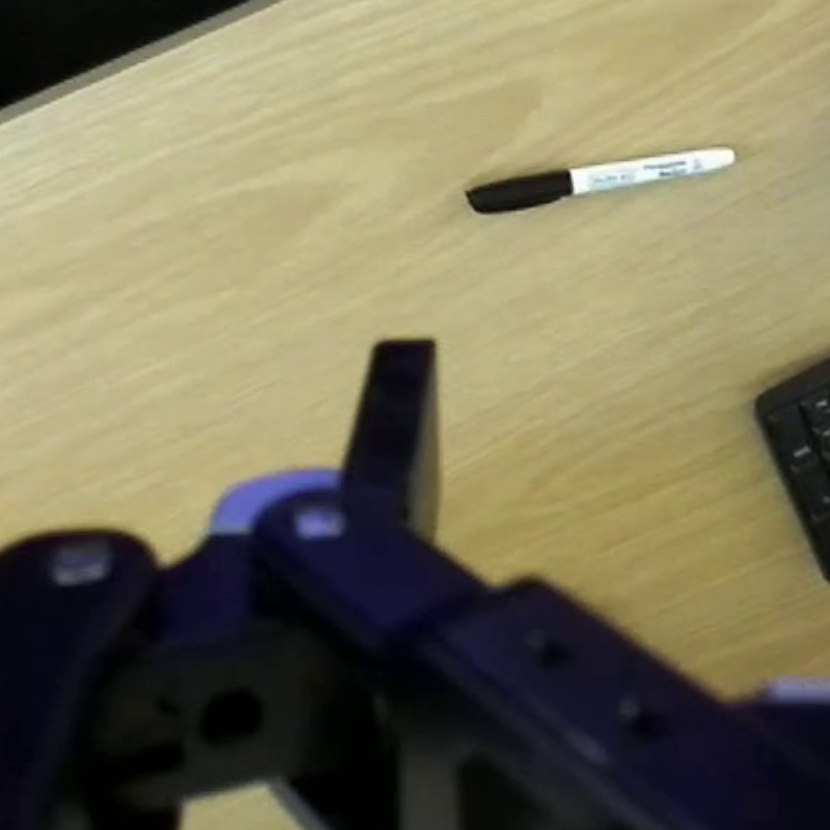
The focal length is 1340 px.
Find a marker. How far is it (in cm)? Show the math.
Pixel: (532, 189)
Endpoints: (467, 203), (734, 154)
Size in pixels = √((734 − 467)² + (203 − 154)²) = 271 px
Actual size ≈ 14.0 cm
Distance from the camera = focal length × actual size / size in pixels = 1340 × 14.0 / 271 = 69.2 cm
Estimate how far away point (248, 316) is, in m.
0.67
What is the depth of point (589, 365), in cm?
73.1
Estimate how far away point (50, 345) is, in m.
0.66
